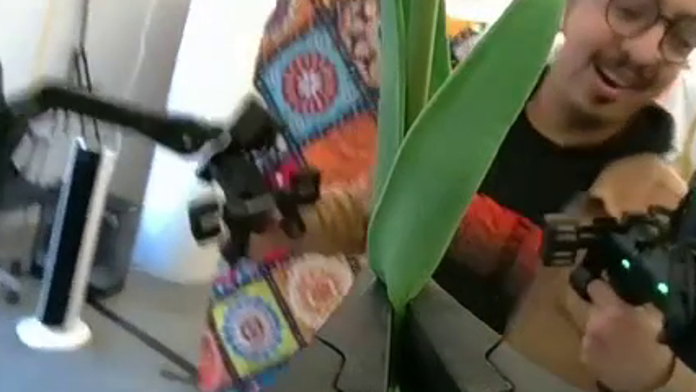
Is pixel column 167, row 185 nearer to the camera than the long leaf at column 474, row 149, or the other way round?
The long leaf at column 474, row 149 is nearer.

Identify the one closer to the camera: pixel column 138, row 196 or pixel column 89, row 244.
Going with pixel column 89, row 244.

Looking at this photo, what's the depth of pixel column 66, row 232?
Looks like 248 cm.

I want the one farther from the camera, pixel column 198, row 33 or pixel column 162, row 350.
Pixel column 198, row 33, by depth.

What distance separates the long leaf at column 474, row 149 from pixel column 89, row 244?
Approximately 274 cm.

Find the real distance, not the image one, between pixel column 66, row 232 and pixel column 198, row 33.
Looks like 163 cm.

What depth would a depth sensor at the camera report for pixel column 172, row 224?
Estimated at 346 cm.

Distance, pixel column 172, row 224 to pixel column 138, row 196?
Around 32 cm, point to point.

